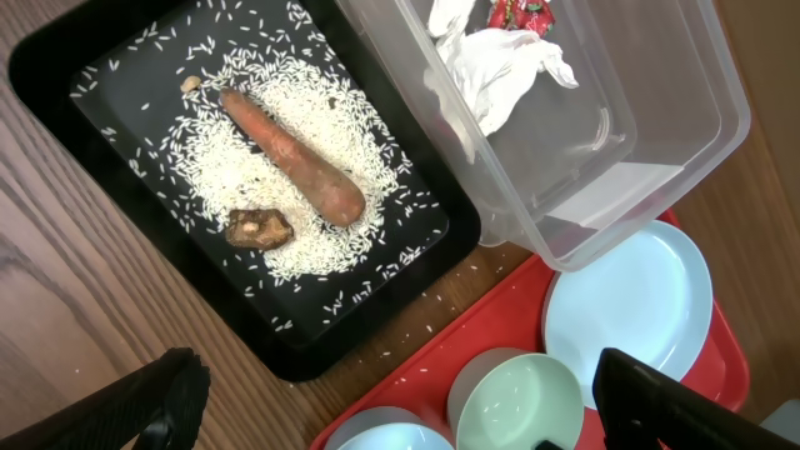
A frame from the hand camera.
The approach depth from the fingertips to the pale green bowl near (x=515, y=404) is about 18.7 cm.
To grasp the pale green bowl near (x=515, y=404), the jaws have to slide right.
The end-effector-frame vertical offset from the gripper line to the pale green bowl near (x=515, y=404) comes out to 23.3 cm down.
